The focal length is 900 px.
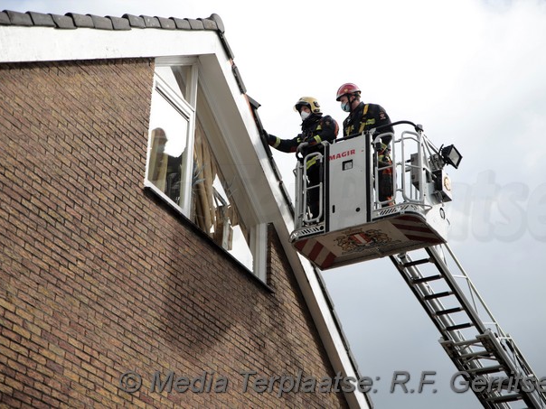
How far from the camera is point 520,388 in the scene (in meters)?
12.6

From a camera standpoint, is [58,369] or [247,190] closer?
[58,369]

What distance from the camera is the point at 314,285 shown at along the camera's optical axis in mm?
11786

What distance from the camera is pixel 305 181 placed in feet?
35.8

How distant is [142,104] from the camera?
978 centimetres

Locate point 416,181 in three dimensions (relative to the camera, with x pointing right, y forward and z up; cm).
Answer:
(166, 1039, 26)

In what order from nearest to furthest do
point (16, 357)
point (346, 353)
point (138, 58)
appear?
point (16, 357) → point (138, 58) → point (346, 353)

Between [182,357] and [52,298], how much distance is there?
190 centimetres

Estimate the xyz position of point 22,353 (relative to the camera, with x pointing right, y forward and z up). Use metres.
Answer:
(-2.00, 7.18, -1.19)

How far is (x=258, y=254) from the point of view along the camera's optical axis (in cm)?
1150

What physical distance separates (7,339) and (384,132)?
18.7 ft

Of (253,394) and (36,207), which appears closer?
(36,207)

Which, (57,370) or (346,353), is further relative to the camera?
(346,353)

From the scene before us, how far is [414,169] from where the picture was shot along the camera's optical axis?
10520 mm

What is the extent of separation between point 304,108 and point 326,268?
7.86ft

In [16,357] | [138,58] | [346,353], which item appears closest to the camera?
[16,357]

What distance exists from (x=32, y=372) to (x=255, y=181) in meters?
4.98

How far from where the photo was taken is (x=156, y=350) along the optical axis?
345 inches

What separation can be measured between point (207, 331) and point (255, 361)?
97 centimetres

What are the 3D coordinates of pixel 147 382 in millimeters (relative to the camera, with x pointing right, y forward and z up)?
(-1177, 8462, -1675)

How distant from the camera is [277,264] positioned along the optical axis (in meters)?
11.5

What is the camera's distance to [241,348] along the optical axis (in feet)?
33.4

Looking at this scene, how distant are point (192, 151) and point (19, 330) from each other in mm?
4029
